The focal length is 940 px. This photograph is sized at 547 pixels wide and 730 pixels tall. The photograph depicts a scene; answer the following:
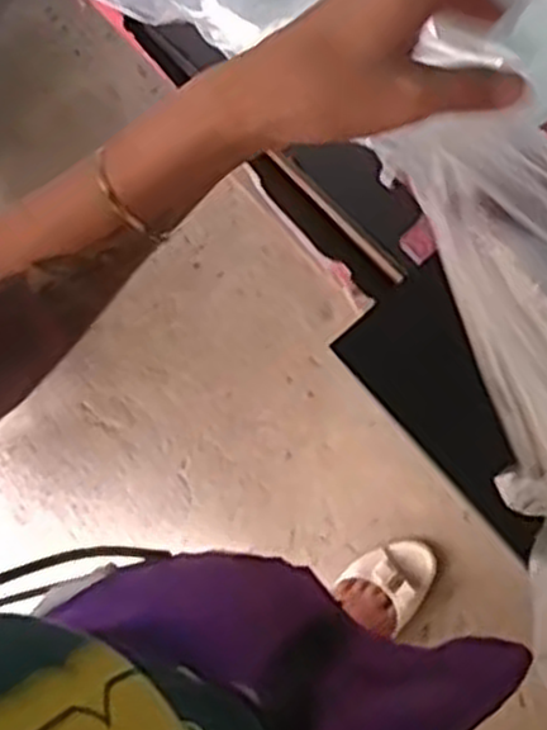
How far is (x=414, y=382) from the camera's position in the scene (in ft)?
1.830

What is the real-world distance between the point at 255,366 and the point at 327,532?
27.6 cm

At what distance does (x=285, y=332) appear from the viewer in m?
1.544

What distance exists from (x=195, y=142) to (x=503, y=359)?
0.534 ft

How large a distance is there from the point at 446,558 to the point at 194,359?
49.4 centimetres

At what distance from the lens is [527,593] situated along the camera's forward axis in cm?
137.8

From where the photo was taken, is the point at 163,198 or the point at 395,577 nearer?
the point at 163,198

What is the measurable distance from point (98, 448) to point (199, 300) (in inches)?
10.87

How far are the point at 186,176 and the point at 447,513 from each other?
1112 mm

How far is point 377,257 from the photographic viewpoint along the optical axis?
592 mm

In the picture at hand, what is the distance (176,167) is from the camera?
0.379 meters

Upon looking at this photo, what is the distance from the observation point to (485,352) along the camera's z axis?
418 millimetres

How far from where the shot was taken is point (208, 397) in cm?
154.8

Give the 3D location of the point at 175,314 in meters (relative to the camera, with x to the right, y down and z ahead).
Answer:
(-0.160, -0.086, 1.577)

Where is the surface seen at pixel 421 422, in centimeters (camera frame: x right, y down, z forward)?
(8.7, 3.2, 56.3)

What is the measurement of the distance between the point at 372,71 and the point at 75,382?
1271 mm

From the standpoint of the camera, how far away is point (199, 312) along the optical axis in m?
1.574

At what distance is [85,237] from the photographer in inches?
15.58

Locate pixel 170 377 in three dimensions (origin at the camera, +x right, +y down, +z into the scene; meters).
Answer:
(-0.165, 0.013, 1.565)
